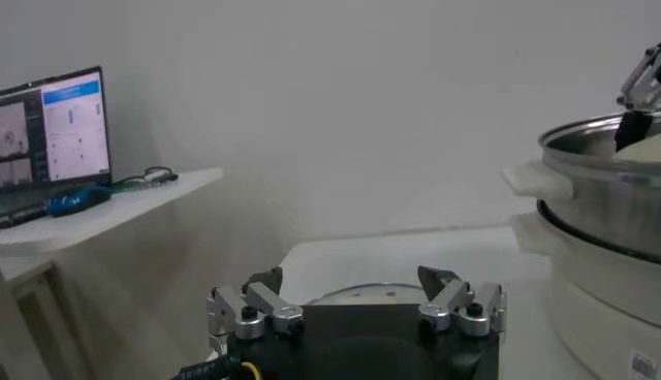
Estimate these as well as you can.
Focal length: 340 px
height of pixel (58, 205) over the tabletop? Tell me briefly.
Its height is 23.0 centimeters.

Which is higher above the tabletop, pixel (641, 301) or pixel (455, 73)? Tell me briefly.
Pixel (455, 73) is higher.

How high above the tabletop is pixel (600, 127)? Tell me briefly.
Its height is 20.9 centimeters.

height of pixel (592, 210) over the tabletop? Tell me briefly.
Its height is 17.6 centimeters.

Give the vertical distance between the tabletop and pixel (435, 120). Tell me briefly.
It's 22.4 centimeters up.

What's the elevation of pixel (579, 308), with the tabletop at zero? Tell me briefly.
Its height is 7.3 centimeters.

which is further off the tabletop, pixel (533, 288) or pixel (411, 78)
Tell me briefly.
It's pixel (411, 78).

